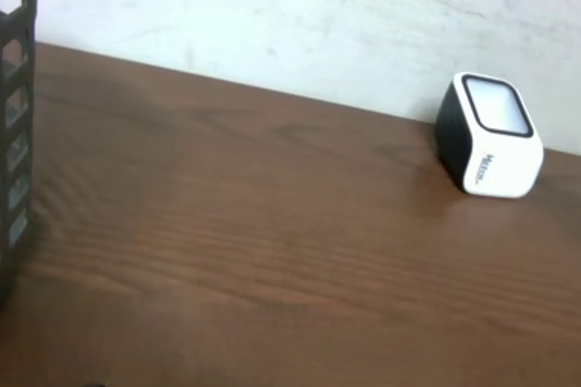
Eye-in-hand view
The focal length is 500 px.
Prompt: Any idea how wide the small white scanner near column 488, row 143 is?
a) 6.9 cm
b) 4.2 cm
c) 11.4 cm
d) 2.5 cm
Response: c

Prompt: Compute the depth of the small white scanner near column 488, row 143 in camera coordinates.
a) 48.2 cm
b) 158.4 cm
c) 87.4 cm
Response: a

